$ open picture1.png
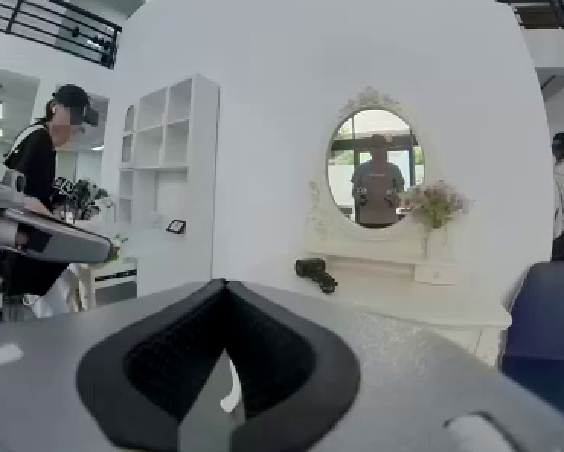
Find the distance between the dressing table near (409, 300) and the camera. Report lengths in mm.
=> 785 mm
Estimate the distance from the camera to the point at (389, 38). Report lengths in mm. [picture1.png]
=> 912 mm
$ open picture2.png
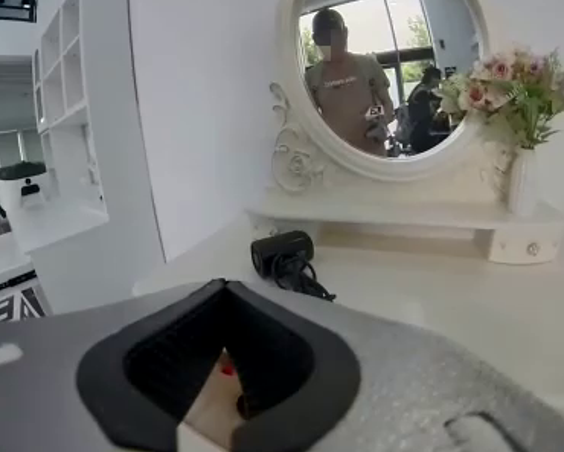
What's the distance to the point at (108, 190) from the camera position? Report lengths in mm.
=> 748 mm
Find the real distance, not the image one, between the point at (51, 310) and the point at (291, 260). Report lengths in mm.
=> 936 mm
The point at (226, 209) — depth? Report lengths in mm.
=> 794 mm
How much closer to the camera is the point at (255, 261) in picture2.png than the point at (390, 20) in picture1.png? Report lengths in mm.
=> 409 mm
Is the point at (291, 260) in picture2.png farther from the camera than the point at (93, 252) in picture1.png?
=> yes
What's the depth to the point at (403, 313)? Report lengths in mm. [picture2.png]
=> 360 mm
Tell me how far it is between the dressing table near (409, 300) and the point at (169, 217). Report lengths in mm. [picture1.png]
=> 1619 mm
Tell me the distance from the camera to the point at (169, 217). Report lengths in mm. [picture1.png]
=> 1683 mm
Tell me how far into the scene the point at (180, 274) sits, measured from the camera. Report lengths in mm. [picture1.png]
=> 1309 mm
